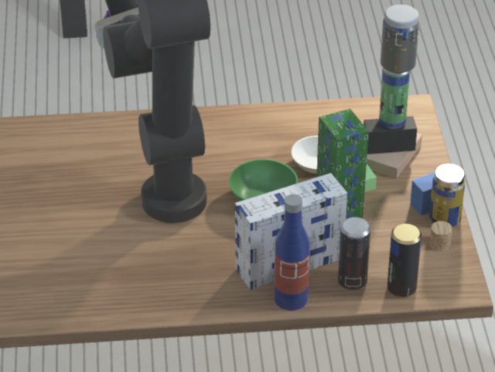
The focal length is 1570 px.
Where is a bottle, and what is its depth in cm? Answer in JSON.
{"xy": [291, 258], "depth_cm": 270.1}
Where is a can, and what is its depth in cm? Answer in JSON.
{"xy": [404, 260], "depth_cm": 274.5}
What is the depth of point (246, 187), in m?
3.030
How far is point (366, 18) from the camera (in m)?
5.123
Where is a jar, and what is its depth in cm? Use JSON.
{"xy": [399, 39], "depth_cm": 290.1}
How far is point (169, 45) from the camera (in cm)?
266.7
